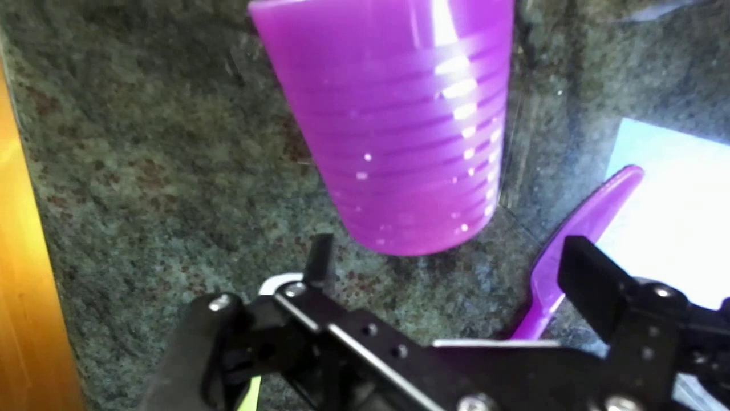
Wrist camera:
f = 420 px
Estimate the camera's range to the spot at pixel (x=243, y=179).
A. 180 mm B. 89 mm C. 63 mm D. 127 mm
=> A
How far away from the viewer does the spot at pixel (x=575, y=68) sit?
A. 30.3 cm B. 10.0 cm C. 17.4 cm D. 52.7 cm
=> C
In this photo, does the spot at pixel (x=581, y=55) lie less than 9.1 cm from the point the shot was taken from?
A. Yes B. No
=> B
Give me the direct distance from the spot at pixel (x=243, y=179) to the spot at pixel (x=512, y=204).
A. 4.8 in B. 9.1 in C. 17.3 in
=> A
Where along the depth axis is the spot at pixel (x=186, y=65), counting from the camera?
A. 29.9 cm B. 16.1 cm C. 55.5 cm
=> B
